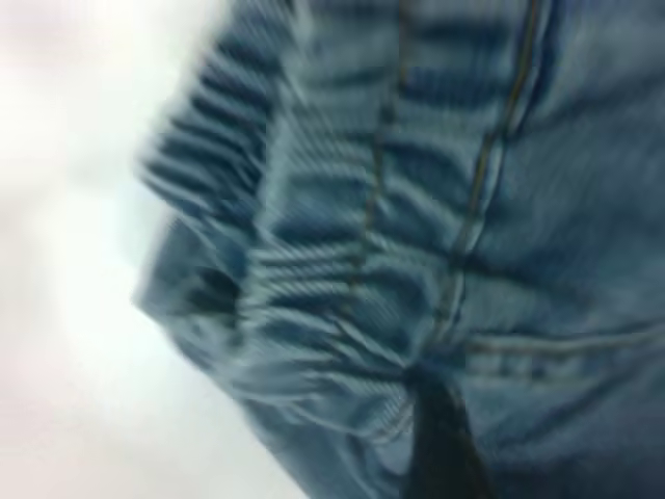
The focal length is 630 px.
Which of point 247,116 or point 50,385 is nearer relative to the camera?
point 247,116

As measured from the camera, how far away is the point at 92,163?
180 millimetres

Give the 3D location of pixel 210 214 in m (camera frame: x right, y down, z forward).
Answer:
(-0.032, -0.011, 0.174)

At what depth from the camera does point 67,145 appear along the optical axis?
0.584ft

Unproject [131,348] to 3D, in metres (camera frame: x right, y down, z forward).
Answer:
(-0.063, 0.030, 0.204)

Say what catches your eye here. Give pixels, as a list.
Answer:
- ruffled waistband (313,239)

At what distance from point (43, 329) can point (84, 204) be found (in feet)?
0.154

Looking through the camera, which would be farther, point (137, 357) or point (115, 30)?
point (137, 357)

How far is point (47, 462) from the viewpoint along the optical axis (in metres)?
0.224

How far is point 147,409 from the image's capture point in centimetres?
21.3

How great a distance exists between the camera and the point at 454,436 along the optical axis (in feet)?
0.332

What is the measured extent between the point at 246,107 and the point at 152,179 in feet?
0.111

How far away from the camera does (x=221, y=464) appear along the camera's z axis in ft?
0.721

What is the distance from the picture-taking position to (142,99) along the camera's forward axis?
0.171 m

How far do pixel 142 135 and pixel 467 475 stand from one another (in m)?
0.128

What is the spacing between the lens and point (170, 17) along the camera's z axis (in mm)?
163

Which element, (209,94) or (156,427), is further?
(156,427)

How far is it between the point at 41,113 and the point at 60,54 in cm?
1.8
